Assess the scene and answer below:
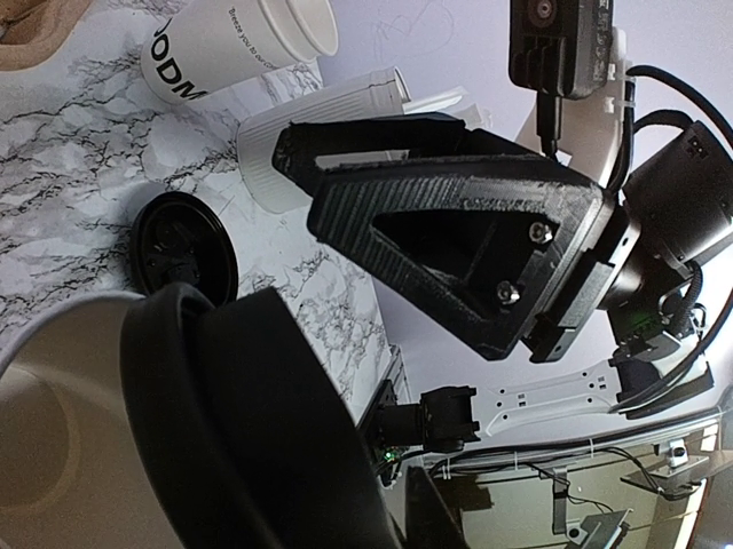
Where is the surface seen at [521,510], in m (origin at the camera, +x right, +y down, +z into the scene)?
(1.131, 1.743, 2.450)

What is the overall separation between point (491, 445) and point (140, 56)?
0.842 m

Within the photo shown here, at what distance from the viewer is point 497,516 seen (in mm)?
2518

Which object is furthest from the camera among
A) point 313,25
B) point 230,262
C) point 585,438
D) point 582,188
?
point 585,438

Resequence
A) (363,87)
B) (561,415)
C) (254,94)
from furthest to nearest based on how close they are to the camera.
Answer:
(561,415)
(254,94)
(363,87)

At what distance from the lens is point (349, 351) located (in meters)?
0.496

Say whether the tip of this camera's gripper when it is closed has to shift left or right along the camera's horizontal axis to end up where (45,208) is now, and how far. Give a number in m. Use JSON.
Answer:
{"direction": "left", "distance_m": 0.165}

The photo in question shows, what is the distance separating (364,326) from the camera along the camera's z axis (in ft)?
1.863

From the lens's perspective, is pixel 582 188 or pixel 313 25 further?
pixel 313 25

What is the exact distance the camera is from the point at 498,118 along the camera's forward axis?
23.81 inches

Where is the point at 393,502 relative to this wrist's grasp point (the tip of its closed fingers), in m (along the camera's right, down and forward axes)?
(0.031, 0.292, 0.446)

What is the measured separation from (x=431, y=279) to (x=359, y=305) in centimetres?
46.0

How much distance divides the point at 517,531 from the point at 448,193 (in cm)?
331.8

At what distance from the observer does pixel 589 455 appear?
0.660 meters

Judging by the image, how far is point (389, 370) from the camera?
65.8 cm

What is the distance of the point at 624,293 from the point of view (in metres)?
0.184

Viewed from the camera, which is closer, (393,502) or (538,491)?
(393,502)

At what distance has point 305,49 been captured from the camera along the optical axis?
0.208 meters

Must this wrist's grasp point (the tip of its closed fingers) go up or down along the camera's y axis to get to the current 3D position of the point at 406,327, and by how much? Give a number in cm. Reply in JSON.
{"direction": "down", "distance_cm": 3.2}

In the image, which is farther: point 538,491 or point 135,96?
point 538,491

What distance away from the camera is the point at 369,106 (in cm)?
28.7

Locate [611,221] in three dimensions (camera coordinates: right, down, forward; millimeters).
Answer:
(78, -20, 110)

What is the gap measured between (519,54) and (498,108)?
0.552 meters

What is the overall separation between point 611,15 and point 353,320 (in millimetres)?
470

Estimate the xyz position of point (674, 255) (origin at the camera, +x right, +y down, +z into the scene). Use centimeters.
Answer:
(15.0, -1.3, 15.2)

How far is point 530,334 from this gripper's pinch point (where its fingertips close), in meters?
0.080

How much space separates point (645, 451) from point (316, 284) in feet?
2.516
